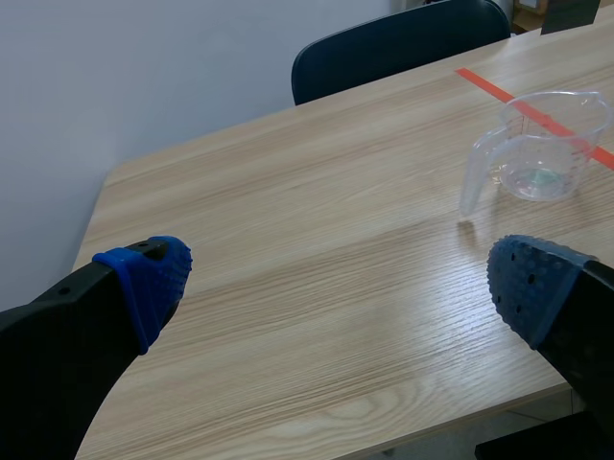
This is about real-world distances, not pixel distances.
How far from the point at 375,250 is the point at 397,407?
167 mm

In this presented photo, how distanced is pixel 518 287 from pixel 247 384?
0.279 metres

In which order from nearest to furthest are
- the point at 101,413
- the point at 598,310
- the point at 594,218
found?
the point at 598,310 < the point at 101,413 < the point at 594,218

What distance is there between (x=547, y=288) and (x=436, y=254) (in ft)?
0.989

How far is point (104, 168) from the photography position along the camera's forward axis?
0.682 m

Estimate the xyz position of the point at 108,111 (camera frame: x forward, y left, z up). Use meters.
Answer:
(0.674, 0.364, 0.228)

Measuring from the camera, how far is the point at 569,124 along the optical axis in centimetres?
38.3

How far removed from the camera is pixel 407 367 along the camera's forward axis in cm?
30.5

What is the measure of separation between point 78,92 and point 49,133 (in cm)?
8.8

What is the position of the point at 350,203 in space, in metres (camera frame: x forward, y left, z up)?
(0.470, -0.050, 0.042)

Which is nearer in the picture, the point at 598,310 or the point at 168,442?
the point at 598,310

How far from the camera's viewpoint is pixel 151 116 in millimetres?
755

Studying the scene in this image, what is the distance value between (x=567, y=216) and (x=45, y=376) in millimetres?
441

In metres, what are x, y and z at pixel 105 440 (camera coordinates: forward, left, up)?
(0.320, 0.176, -0.175)

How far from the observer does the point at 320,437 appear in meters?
0.282

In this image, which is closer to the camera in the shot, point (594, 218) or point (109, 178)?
point (594, 218)

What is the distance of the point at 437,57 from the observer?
74.1 centimetres

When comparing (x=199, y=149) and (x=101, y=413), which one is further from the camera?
(x=199, y=149)

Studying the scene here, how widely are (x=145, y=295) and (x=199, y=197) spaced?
491 mm

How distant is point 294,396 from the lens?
31.0cm

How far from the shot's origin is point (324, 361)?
0.326 meters

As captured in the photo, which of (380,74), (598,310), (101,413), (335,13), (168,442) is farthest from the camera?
(335,13)

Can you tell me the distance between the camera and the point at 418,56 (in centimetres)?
73.8
